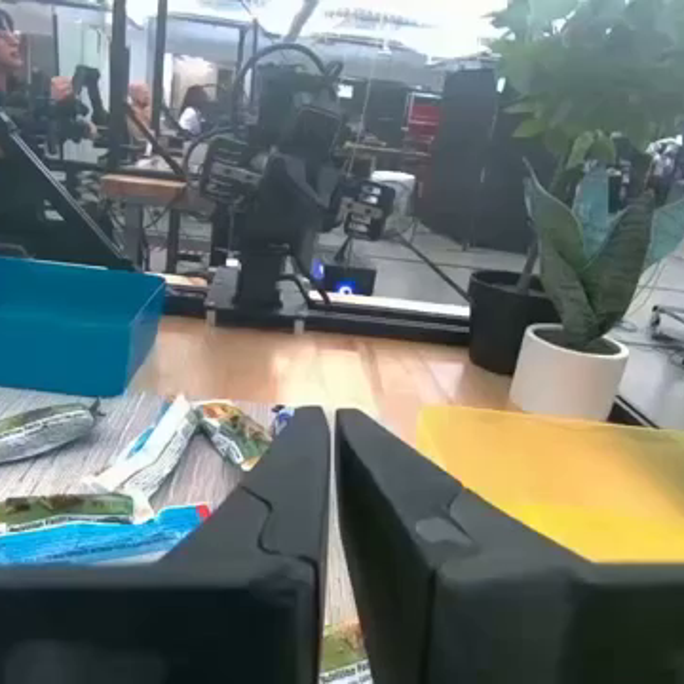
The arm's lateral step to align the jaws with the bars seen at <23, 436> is 186mm left.
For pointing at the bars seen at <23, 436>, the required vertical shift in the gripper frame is down.
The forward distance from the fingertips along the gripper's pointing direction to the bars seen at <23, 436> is 275mm.
